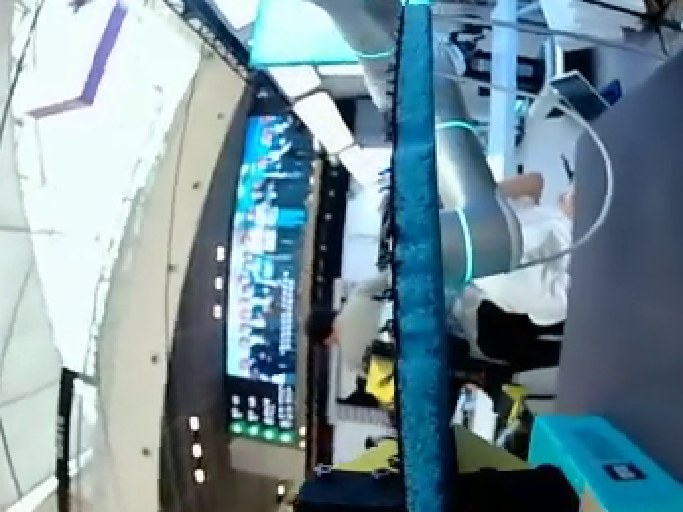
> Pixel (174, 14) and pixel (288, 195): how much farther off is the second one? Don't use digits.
Six feet.
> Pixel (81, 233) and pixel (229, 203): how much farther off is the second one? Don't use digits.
Eight feet.
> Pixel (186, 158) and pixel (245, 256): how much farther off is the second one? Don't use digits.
Three feet.
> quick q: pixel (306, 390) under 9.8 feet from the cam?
No.
